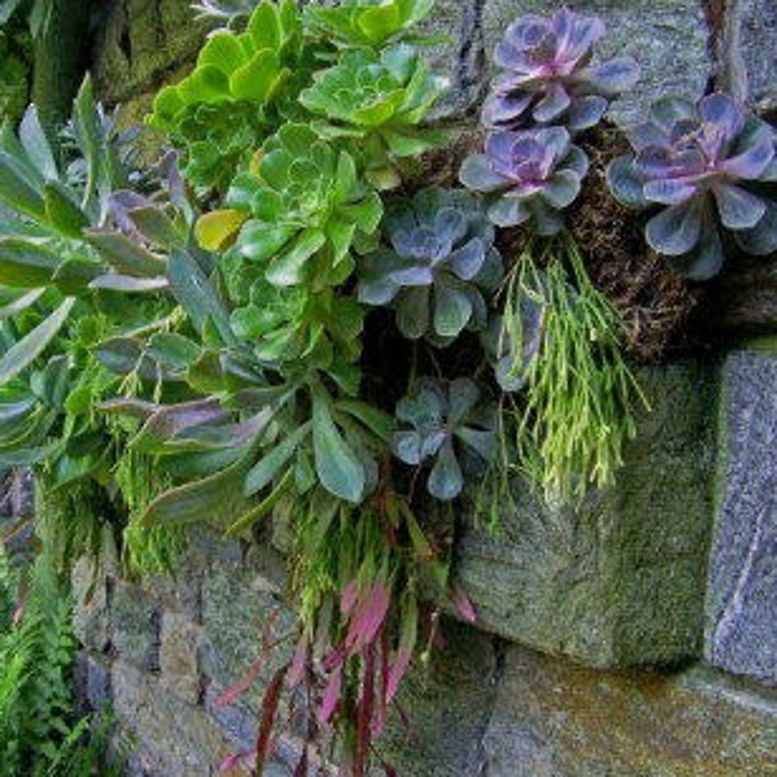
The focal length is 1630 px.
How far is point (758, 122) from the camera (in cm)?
135.2
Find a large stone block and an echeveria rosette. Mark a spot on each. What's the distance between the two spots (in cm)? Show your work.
Large stone block: at (611, 546), depth ≈ 144.9 cm
Echeveria rosette: at (705, 182), depth ≈ 135.2 cm
Difference across the image ≈ 31.8 cm
Depth difference = 144.9 - 135.2 = 9.7 cm
Total distance = sqrt(difference across the image^2 + depth difference^2) = sqrt(31.8^2 + 9.7^2) = 33.2 cm
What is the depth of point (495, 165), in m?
1.453
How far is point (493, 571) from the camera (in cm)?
156.4
